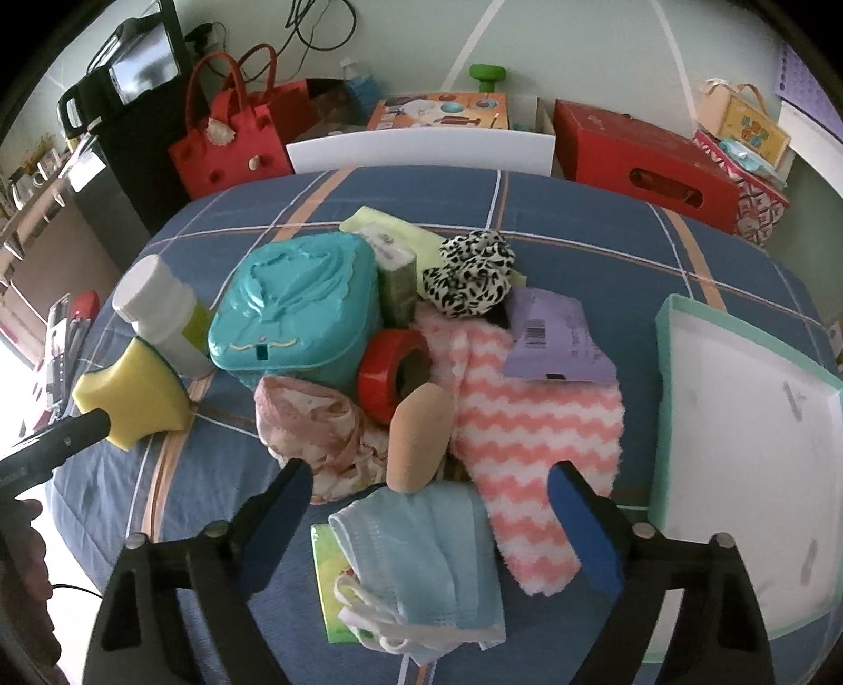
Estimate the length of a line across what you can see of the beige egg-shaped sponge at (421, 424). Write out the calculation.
True span ~ 5.0 cm
Opposite edges: (400, 492), (434, 384)
Span in the image = sqrt((434 - 400)**2 + (492 - 384)**2) = 113 px
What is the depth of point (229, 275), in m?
0.271
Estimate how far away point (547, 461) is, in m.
0.139
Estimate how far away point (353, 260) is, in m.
0.142
